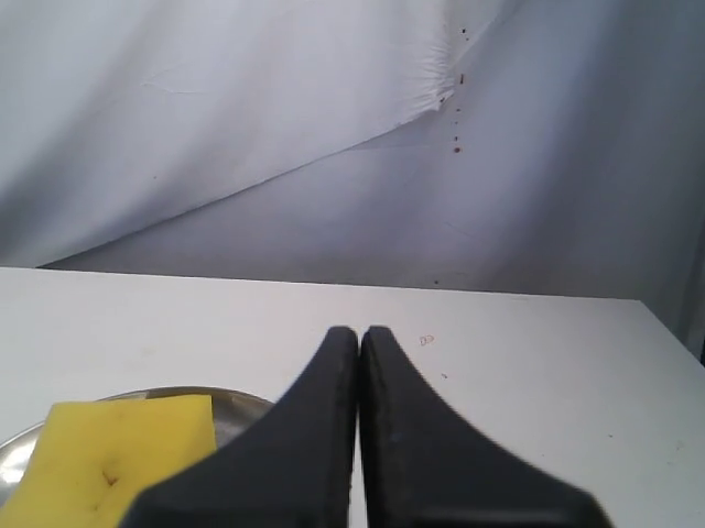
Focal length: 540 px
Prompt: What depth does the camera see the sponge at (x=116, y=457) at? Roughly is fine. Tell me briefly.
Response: Maybe 0.34 metres.

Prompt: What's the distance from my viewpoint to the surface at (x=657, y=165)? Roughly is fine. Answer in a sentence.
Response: I'd estimate 0.85 metres.

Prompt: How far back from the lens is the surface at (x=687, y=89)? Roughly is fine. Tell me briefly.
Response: About 0.79 metres from the camera.

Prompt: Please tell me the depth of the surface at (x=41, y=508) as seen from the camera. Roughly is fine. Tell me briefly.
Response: 0.30 metres.

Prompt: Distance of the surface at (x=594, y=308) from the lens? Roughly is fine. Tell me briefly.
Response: 0.69 metres.

